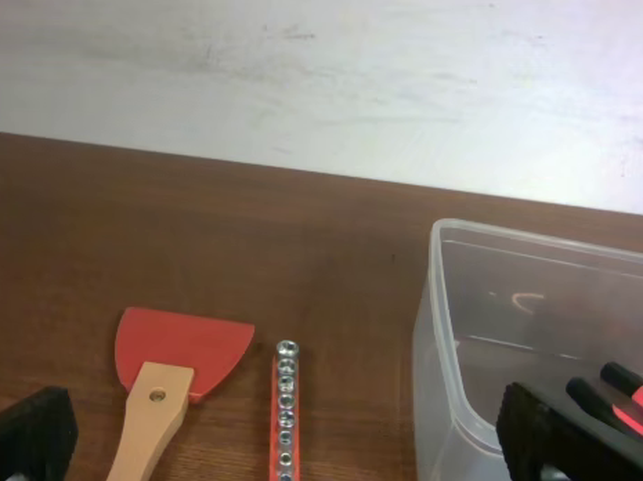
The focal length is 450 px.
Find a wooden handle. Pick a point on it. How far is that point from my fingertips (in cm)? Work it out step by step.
Where the fingertips would meet: pixel (285, 408), depth ≈ 9.5 cm
Wooden handle: pixel (158, 394), depth ≈ 27.6 cm
Forward = object depth − fingertip depth = 27.6 − 9.5 = 18.1 cm
Right of the fingertips ≈ -8.0 cm
Down from the fingertips ≈ 5.6 cm
Total distance = √(forward² + right² + down²) = √(18.1² + (-8.0)² + 5.6²) = 20.6 cm
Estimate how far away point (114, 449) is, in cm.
25.6
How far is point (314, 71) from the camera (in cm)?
55.5
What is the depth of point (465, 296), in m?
0.35
